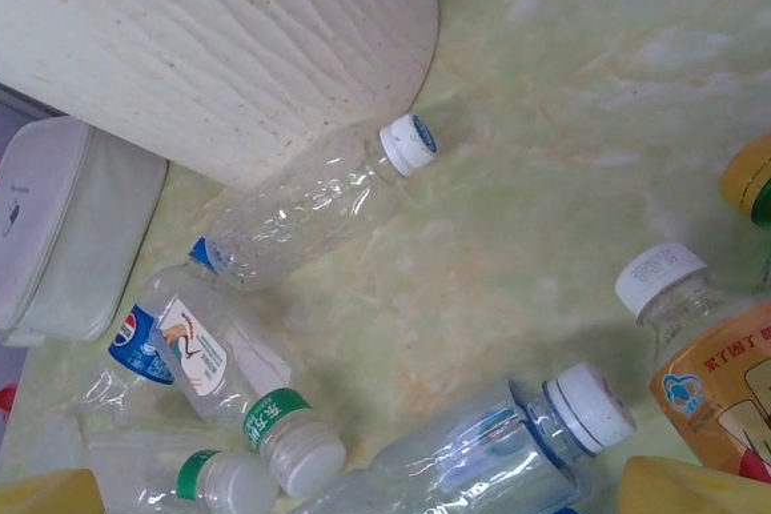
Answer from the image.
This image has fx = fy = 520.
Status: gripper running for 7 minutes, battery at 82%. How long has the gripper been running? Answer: It has been running for 7 minutes.
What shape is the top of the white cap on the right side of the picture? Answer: It is round.
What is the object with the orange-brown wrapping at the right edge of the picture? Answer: Bottle
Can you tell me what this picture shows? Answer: Several plastic bottles lie on a greenish marbled surface, near a large off-white ribbed container and a pale case.
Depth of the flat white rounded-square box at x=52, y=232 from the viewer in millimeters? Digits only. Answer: 475
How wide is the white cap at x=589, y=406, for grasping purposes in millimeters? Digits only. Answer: 20
